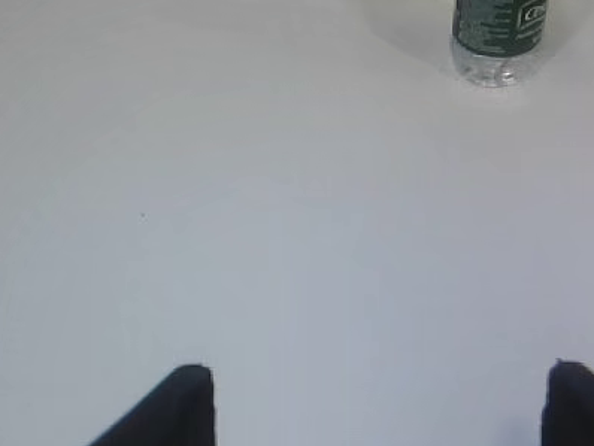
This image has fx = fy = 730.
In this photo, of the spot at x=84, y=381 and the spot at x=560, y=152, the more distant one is the spot at x=560, y=152.
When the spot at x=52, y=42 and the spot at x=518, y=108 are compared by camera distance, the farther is the spot at x=52, y=42.
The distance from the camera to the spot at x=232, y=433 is 13.9 inches.
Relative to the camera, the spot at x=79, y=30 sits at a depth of 21.8 inches.
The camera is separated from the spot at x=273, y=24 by 21.3 inches.
